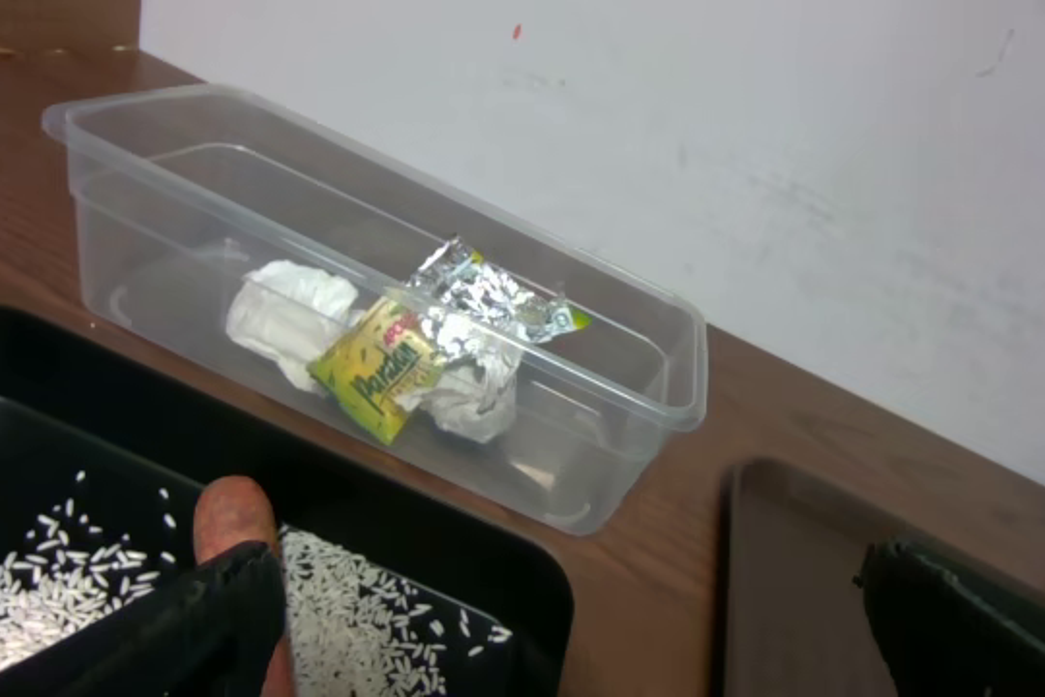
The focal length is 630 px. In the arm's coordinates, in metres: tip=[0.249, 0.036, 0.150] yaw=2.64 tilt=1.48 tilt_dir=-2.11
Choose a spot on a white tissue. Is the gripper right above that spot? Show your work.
White tissue: pixel (287, 320)
Where the gripper would land: below the image
Gap right in the image ~ -0.094 m
Gap up in the image ~ 0.188 m
Image right, in the arm's axes = (cos(yaw), sin(yaw)) = (cos(2.64), sin(2.64)) = (-0.877, 0.481)
Image up, in the arm's axes = (-sin(yaw), cos(yaw)) = (-0.481, -0.877)
Move = gap right * image right + gap up * image up = -0.094 * (-0.877, 0.481) + 0.188 * (-0.481, -0.877) = (-0.008, -0.210) m
New position = tip + move = (0.249, 0.036) + (-0.008, -0.210) = (0.241, -0.174) m
Length of the move = sqrt((-0.008)**2 + (-0.210)**2) = 0.210 m
Lined up (within 0.02 m)? 0.210 >= 0.02, so no
